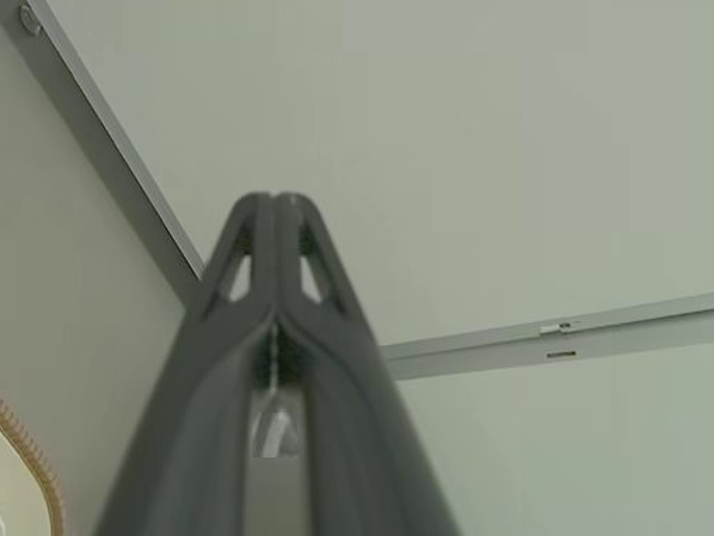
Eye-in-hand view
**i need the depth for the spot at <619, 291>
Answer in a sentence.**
The spot at <619, 291> has a depth from the camera of 0.887 m.

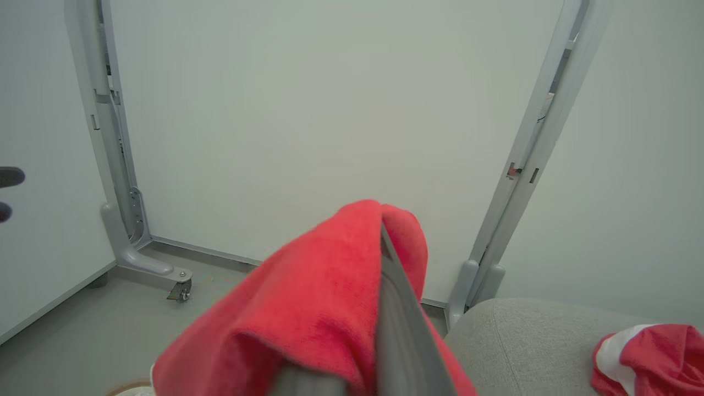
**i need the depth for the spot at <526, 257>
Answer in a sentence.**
The spot at <526, 257> has a depth from the camera of 0.670 m.

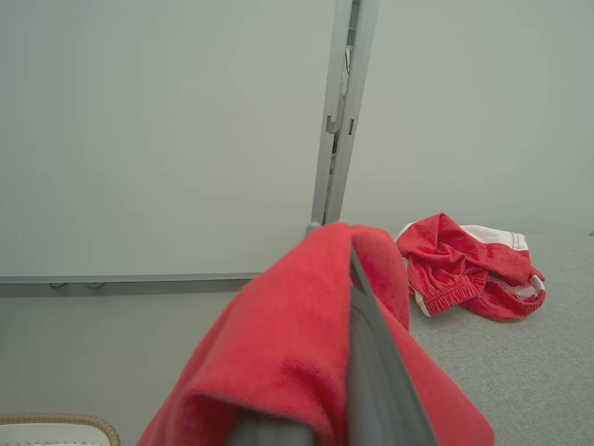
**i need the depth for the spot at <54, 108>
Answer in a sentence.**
The spot at <54, 108> has a depth from the camera of 0.598 m.

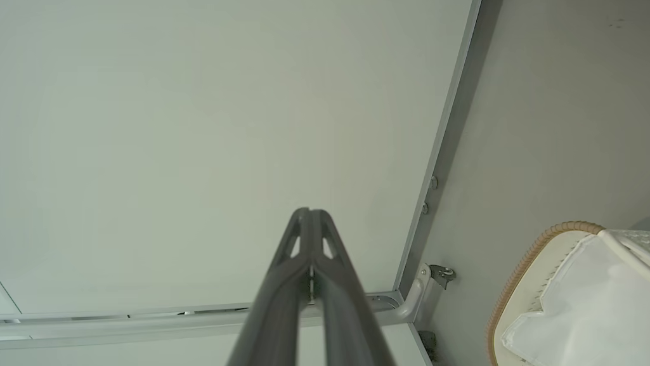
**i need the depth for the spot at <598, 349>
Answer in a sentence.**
The spot at <598, 349> has a depth from the camera of 0.427 m.

